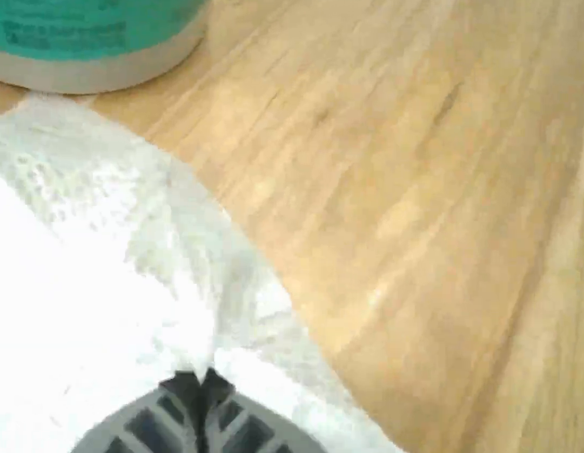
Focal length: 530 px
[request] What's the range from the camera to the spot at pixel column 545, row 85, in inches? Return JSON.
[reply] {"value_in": 9.5}
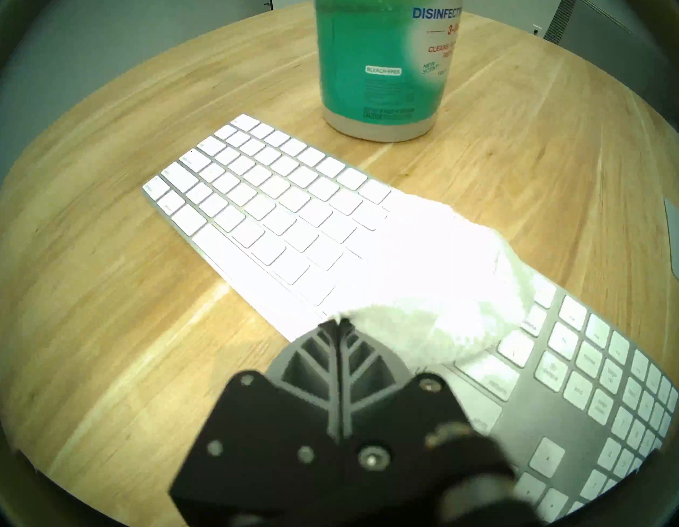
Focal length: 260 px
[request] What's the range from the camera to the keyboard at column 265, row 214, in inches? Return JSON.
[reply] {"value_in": 6.5}
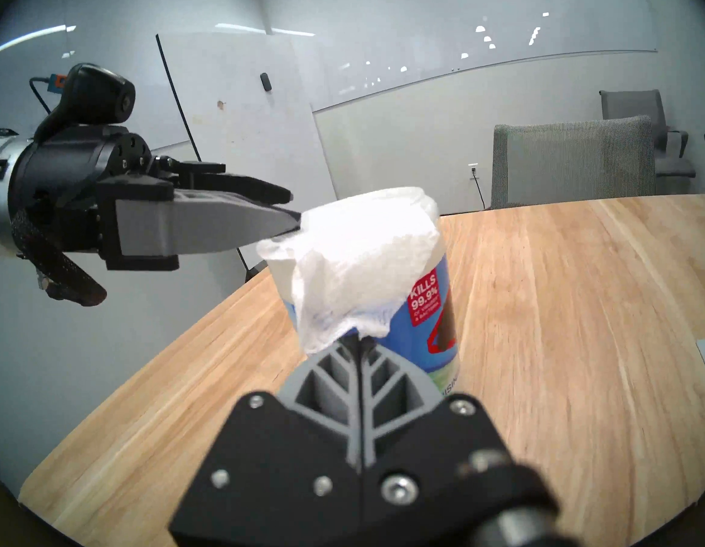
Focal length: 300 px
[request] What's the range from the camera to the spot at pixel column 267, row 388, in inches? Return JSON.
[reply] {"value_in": 14.4}
